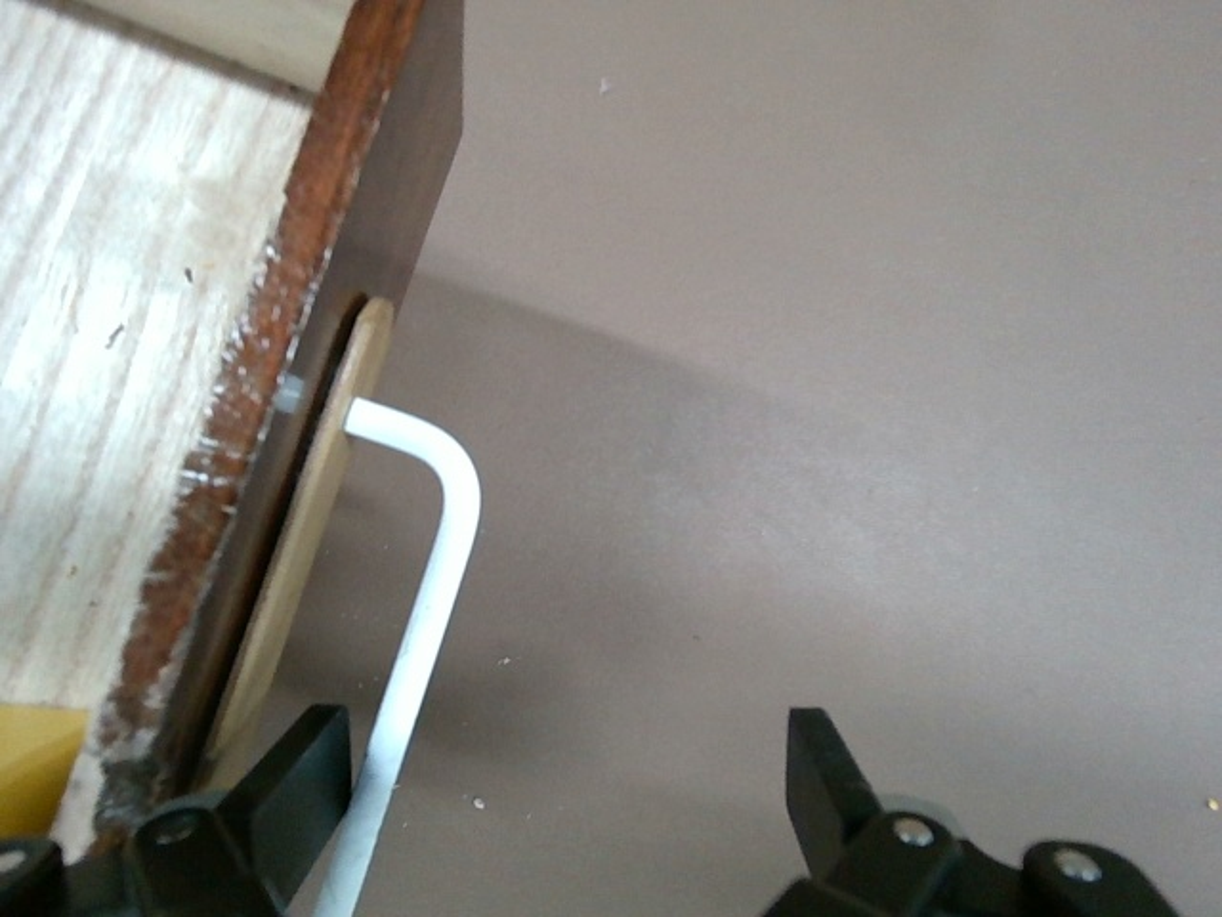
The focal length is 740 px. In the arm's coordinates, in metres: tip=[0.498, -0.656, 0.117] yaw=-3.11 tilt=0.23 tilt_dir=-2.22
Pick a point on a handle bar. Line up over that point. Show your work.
Handle bar: at (432, 574)
Going straight down, the gripper lands at: (546, 656)
Offset right in the image ≈ -0.028 m
Offset up in the image ≈ 0.040 m
Image right, in the arm's axes = (cos(yaw), sin(yaw)) = (cos(-3.11), sin(-3.11)) = (-1.000, -0.032)
Image up, in the arm's axes = (-sin(yaw), cos(yaw)) = (0.032, -1.000)
Move = offset right × image right + offset up × image up = -0.028 × (-1.000, -0.032) + 0.040 × (0.032, -1.000) = (0.029, -0.039) m
Target = tip + move = (0.498, -0.656) + (0.029, -0.039) = (0.527, -0.695) m
Distance to move = √(0.029² + (-0.039)²) = 0.049 m
Lined up before moving (within 0.02 m)? 0.049 ≥ 0.02, so no
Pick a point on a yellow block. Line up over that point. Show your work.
Yellow block: at (35, 757)
Going straight down, the gripper lands at: (546, 656)
Offset right in the image ≈ -0.105 m
Offset up in the image ≈ 0.006 m (measured in the arm's xy plane; from this camera angle, the point appears below the landing spot)
Image right, in the arm's axes = (cos(yaw), sin(yaw)) = (cos(-3.11), sin(-3.11)) = (-1.000, -0.032)
Image up, in the arm's axes = (-sin(yaw), cos(yaw)) = (0.032, -1.000)
Move = offset right × image right + offset up × image up = -0.105 × (-1.000, -0.032) + 0.006 × (0.032, -1.000) = (0.105, -0.003) m
Target = tip + move = (0.498, -0.656) + (0.105, -0.003) = (0.603, -0.659) m
Distance to move = √(0.105² + (-0.003)²) = 0.105 m
Lined up before moving (within 0.02 m)? 0.105 ≥ 0.02, so no
